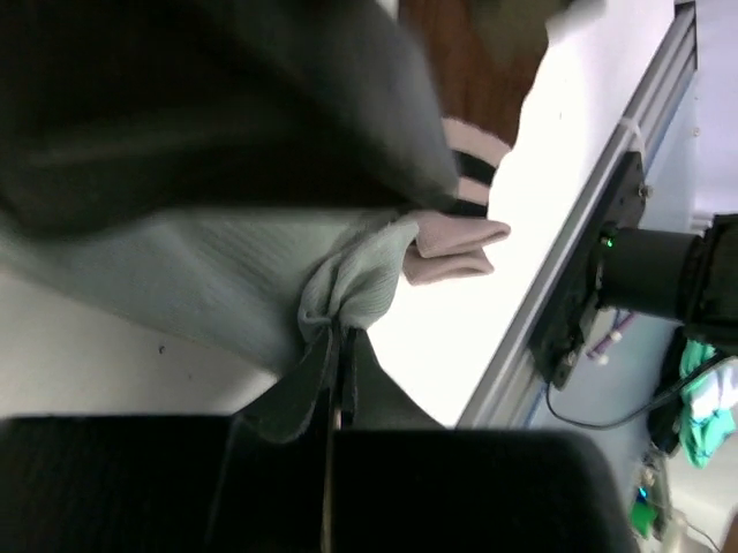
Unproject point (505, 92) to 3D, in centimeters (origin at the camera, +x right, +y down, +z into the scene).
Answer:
(6.3, -8.5, 20.5)

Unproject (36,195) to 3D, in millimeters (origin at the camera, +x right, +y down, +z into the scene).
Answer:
(-50, -13, 68)

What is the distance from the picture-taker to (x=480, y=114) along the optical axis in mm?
199

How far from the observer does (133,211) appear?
75 millimetres

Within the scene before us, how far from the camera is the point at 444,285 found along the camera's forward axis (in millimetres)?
226

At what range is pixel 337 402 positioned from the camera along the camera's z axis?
0.283 feet

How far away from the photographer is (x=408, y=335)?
0.213m

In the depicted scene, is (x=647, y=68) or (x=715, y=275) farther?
(x=647, y=68)

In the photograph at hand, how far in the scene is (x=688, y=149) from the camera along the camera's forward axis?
0.507m

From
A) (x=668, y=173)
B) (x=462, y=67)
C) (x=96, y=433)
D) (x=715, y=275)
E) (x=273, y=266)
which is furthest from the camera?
(x=668, y=173)

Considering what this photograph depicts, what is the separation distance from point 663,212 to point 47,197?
557mm

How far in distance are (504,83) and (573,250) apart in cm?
16.5

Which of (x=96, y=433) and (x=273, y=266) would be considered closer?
(x=96, y=433)

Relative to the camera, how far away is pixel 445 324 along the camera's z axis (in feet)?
0.765

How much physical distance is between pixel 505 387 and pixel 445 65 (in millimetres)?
201

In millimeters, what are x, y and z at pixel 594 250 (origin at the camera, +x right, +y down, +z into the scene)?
(165, -21, 326)

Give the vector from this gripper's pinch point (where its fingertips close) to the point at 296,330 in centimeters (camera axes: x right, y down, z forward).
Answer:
(-1.8, -0.1, 0.2)

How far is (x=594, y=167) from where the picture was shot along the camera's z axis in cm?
34.1

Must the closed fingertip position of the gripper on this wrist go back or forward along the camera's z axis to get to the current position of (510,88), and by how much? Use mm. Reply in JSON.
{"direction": "forward", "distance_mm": 56}

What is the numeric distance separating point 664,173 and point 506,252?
0.306m

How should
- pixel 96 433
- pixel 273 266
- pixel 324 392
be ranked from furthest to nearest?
pixel 273 266
pixel 324 392
pixel 96 433

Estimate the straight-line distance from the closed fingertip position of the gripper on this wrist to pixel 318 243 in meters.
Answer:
0.031

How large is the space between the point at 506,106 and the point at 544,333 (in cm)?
15.8

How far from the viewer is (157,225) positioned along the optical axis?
0.125m

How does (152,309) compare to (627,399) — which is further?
(627,399)

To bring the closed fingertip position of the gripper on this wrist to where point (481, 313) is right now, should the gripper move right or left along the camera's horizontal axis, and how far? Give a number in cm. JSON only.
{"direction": "right", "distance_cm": 7.1}

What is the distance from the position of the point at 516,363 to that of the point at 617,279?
10.1cm
